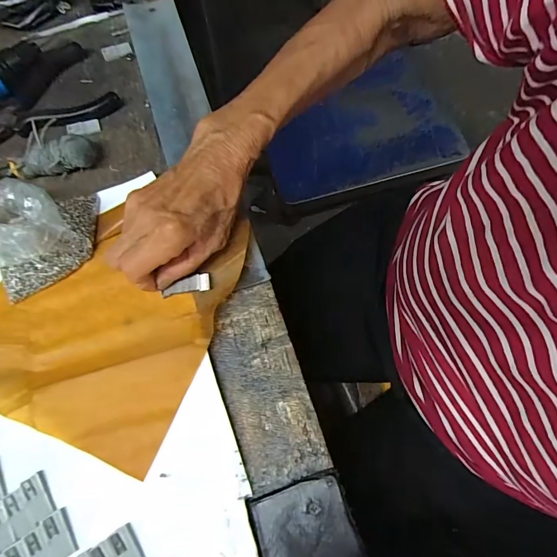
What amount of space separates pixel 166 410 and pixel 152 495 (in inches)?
2.08

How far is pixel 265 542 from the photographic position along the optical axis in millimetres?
231

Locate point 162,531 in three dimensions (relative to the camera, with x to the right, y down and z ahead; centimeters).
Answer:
(-7.4, 16.1, 24.1)

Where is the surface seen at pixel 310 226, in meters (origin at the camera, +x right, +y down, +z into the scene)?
(0.091, -0.148, 1.078)

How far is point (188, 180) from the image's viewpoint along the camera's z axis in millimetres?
251

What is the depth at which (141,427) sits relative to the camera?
0.26 metres

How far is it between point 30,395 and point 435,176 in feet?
3.25

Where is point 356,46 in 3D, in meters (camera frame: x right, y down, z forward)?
(0.059, -0.175, 0.287)

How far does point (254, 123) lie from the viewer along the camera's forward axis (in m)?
0.27

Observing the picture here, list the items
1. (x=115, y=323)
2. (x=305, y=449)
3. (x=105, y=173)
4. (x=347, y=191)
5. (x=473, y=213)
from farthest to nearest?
(x=347, y=191) → (x=105, y=173) → (x=115, y=323) → (x=305, y=449) → (x=473, y=213)

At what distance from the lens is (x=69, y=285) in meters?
0.30

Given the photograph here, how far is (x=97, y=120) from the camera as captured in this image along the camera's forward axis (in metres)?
0.36

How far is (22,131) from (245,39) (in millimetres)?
1289

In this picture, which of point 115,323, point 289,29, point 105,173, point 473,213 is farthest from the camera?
point 289,29

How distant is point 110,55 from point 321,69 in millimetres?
239

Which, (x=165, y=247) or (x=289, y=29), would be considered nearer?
(x=165, y=247)

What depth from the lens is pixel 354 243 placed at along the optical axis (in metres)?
0.46

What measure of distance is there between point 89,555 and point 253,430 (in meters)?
0.12

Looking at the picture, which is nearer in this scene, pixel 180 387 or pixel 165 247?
pixel 165 247

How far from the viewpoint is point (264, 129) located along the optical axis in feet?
0.88

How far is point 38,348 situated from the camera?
0.934 ft

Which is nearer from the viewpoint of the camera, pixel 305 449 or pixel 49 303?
pixel 305 449

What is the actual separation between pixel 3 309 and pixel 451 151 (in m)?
1.02
